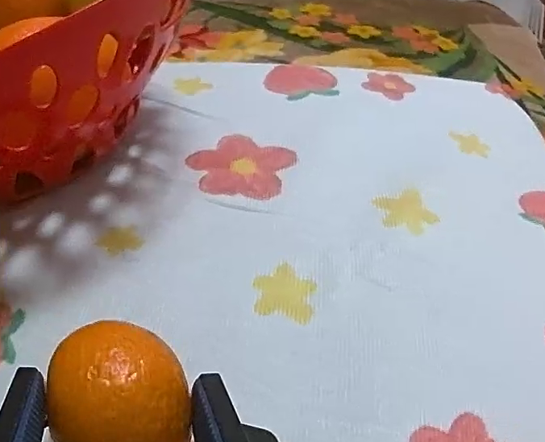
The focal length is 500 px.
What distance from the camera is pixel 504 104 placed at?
1.014ft

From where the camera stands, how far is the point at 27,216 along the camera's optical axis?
0.214 m

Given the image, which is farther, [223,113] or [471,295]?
[223,113]

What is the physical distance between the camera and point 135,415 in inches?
4.08

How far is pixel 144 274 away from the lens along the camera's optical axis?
0.189 m

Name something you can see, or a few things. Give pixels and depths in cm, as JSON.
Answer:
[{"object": "small orange", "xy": [118, 417], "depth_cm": 10.2}, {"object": "table", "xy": [372, 245], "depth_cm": 20.6}]

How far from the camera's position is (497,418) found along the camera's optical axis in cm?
14.8

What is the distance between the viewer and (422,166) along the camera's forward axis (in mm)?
250

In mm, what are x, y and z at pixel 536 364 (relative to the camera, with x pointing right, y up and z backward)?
(103, -49, -163)

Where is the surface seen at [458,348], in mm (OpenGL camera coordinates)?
(70, -43, -169)

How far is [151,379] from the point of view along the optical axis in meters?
0.109

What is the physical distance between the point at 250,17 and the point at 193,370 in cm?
117.3

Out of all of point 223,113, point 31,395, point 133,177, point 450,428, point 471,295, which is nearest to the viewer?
point 31,395

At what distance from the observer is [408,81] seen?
32.4 centimetres

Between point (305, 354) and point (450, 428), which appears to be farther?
point (305, 354)

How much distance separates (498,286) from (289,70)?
20.6cm

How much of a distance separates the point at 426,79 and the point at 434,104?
0.122 feet

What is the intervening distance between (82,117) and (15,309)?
8.4 cm
